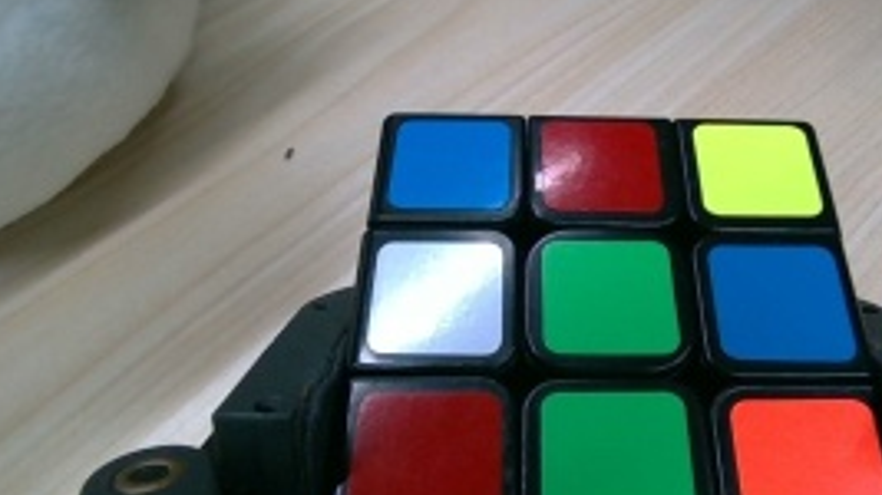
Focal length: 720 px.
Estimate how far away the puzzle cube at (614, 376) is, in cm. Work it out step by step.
Actual size ≈ 4.9 cm
Endpoints: (351, 376), (870, 376)
Apparent size = 870 − 351 = 519 px
Depth = focal length × actual size / apparent size = 720 × 4.9 / 519 = 6.8 cm
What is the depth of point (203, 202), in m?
0.157
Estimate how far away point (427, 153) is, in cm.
7.9
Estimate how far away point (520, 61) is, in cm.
18.0
